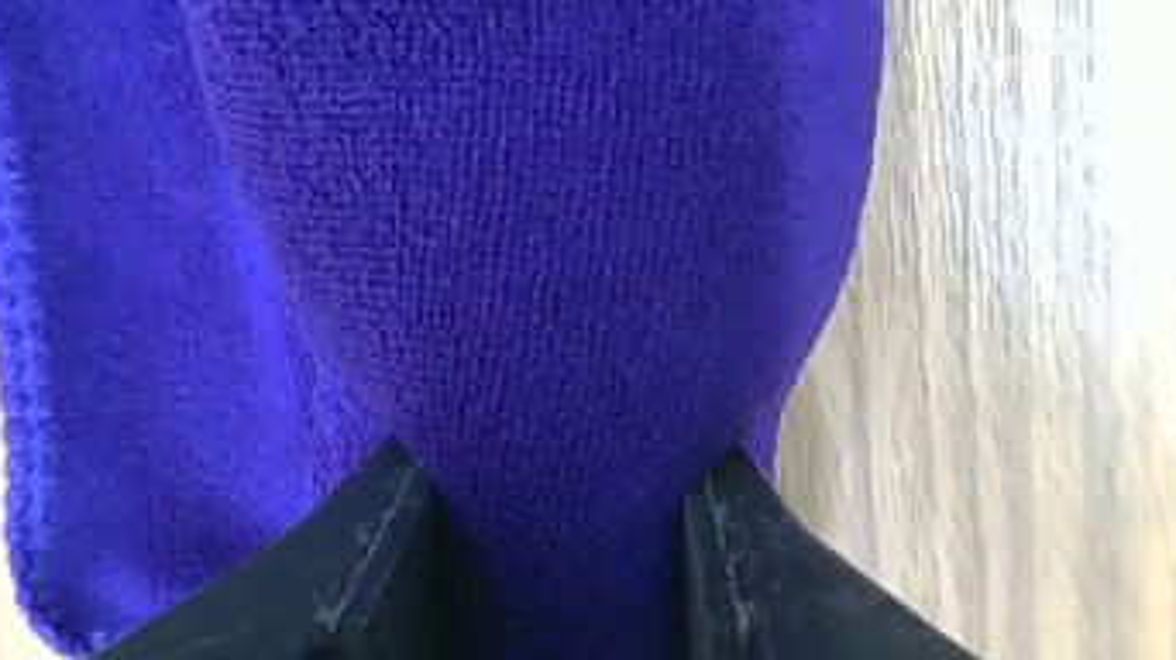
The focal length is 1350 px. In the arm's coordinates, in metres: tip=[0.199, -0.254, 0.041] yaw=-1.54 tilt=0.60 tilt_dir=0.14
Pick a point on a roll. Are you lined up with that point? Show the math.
Roll: at (548, 603)
Going straight down, the gripper lands at: (572, 440)
Error right in the image ≈ 0.002 m
Error up in the image ≈ -0.001 m
Image right, in the arm's axes = (cos(yaw), sin(yaw)) = (cos(-1.54), sin(-1.54)) = (0.031, -1.000)
Image up, in the arm's axes = (-sin(yaw), cos(yaw)) = (1.000, 0.031)
Move = error right × image right + error up × image up = 0.002 × (0.031, -1.000) + (-0.001) × (1.000, 0.031) = (-0.001, -0.002) m
Target = tip + move = (0.199, -0.254) + (-0.001, -0.002) = (0.198, -0.256) m
Distance to move = √((-0.001)² + (-0.002)²) = 0.002 m
Lined up (within 0.02 m)? 0.002 < 0.02, so yes
